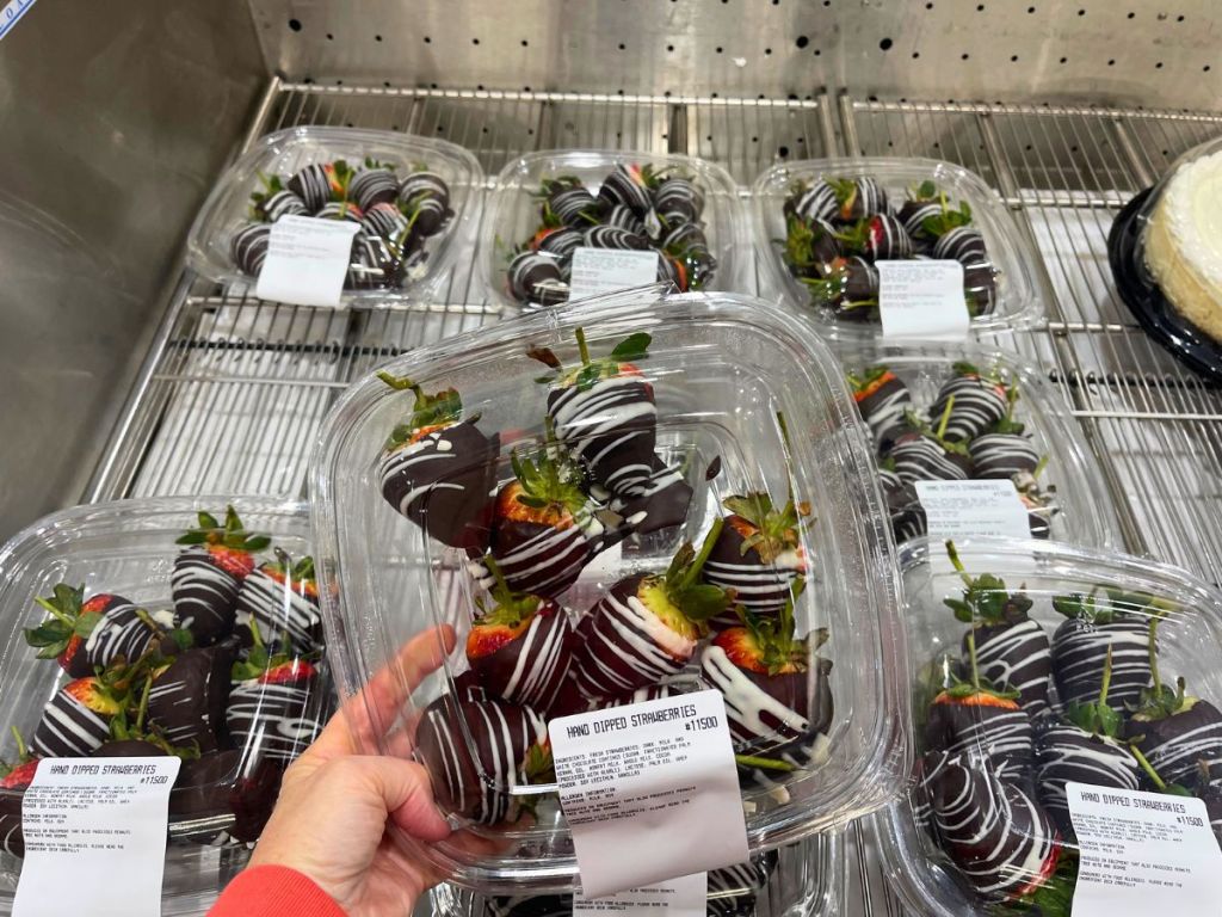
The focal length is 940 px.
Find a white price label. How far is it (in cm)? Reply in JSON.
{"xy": [650, 792], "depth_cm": 31.6}
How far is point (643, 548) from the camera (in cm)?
39.3
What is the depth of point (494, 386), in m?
0.426
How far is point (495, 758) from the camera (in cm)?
34.3
